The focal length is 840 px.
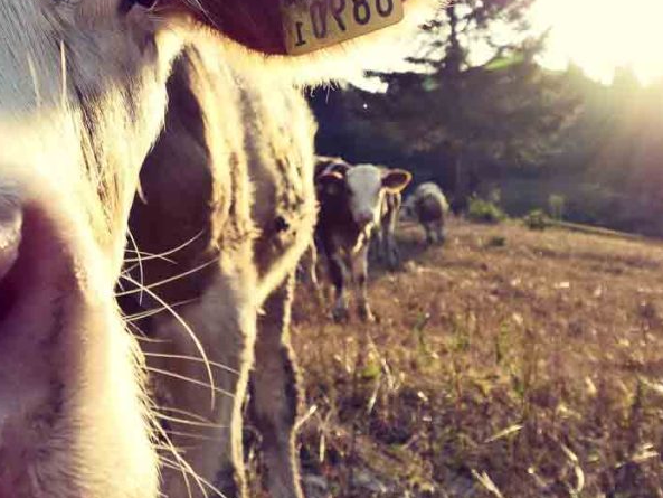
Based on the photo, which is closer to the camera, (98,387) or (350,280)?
(98,387)

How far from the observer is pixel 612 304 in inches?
409

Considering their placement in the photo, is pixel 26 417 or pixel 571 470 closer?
pixel 26 417

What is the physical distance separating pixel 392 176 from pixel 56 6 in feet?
42.7

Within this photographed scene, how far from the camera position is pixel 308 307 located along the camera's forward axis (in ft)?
29.5

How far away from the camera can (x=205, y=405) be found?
3019 mm

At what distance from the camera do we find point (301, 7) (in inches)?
102

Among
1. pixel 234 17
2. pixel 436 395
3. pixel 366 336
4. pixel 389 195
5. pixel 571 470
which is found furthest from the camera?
pixel 389 195

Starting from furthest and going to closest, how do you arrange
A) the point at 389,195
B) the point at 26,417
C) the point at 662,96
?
the point at 662,96 > the point at 389,195 > the point at 26,417

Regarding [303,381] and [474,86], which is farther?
[474,86]

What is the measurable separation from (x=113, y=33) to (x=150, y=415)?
2.70 ft

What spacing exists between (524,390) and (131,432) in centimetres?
374

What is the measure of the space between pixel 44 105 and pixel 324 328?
6.00 m

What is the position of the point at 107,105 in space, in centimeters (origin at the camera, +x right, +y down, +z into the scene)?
(-47, -30, 171)

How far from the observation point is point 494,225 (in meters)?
27.3

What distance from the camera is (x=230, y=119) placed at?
337 centimetres

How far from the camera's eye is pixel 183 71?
2969mm

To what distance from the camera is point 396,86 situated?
38963 mm

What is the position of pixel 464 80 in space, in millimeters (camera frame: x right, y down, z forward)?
(6017, -7700, 38536)

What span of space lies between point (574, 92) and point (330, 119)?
12321mm

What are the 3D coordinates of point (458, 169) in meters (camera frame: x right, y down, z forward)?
(5.58, -3.53, 37.58)

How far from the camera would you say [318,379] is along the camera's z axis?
5.21 m

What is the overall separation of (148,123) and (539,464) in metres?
2.66
